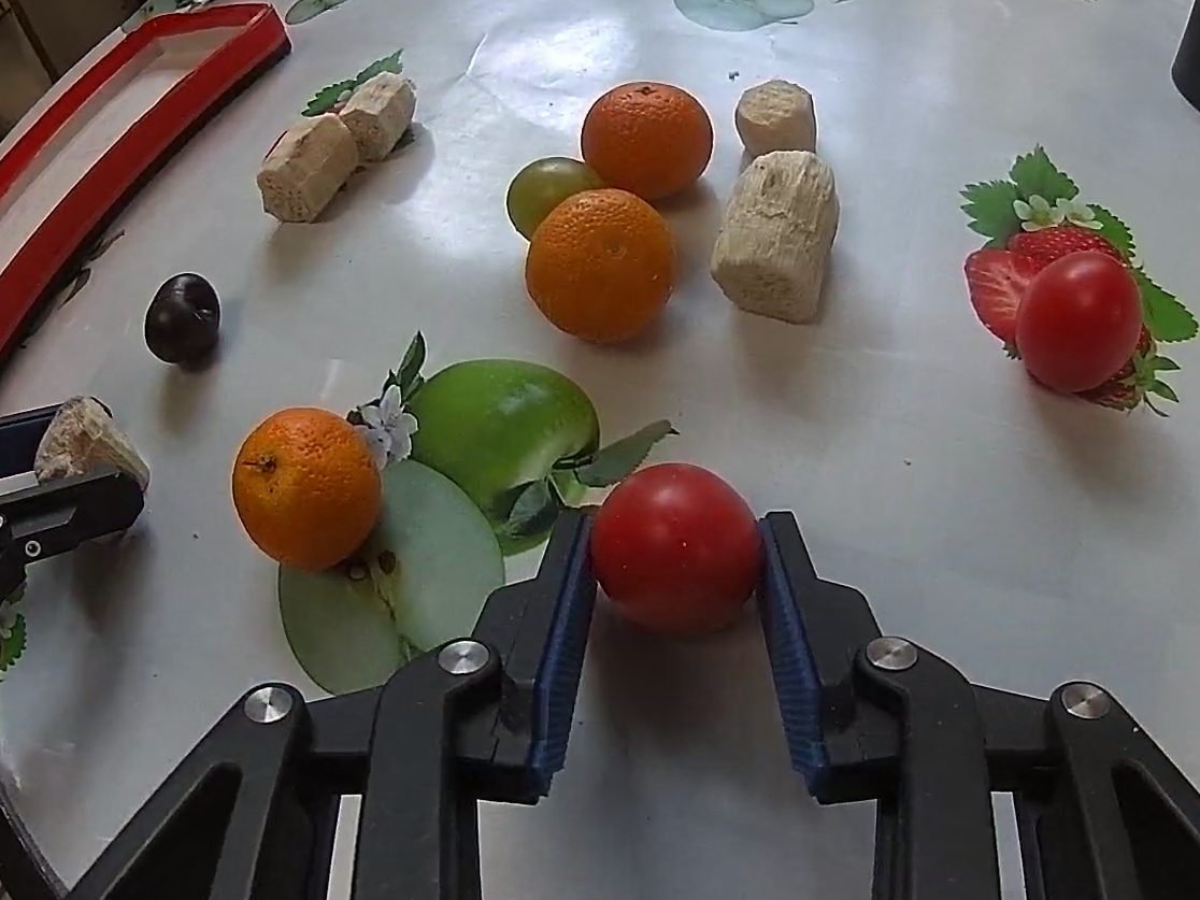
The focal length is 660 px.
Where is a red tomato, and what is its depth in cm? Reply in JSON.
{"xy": [676, 547], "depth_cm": 10.2}
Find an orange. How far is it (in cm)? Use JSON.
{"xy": [306, 487], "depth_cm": 11.7}
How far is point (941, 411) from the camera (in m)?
0.14
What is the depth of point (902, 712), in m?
0.07
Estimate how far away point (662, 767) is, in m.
0.11
